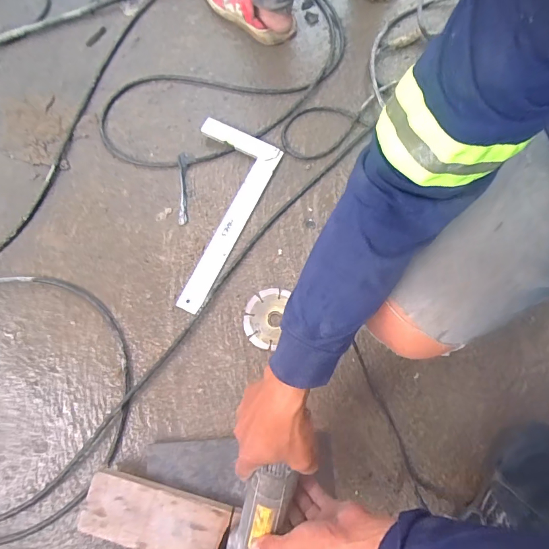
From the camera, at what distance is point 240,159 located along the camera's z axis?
73.4 centimetres

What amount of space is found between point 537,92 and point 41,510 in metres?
0.776

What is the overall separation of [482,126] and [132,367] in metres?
0.597

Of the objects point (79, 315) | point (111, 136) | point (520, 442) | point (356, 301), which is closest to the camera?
point (356, 301)

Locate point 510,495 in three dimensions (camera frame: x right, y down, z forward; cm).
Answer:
(25.2, 23.5, 40.0)

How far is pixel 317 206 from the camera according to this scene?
699 millimetres

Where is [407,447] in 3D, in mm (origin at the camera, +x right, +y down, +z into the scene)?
(207, 267, 582)

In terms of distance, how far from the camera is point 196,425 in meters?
0.603

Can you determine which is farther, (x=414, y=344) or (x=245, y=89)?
(x=245, y=89)

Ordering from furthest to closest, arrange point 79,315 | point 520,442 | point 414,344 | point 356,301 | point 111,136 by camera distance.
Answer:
point 111,136
point 79,315
point 520,442
point 414,344
point 356,301

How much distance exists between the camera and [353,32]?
2.652 ft

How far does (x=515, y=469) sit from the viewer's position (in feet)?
1.379

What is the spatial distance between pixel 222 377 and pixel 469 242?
1.414 feet

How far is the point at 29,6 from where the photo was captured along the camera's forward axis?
0.923 m

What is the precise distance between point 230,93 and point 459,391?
715 mm

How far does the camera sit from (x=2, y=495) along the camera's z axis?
0.584 meters

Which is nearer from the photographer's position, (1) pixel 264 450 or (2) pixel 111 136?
(1) pixel 264 450

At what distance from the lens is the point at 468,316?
363 millimetres

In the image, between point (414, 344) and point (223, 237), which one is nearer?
point (414, 344)

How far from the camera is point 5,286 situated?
678 mm

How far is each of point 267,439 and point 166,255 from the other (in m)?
0.405

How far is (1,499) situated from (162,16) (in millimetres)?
998

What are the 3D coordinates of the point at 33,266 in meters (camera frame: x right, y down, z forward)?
(-0.443, -0.015, 0.688)
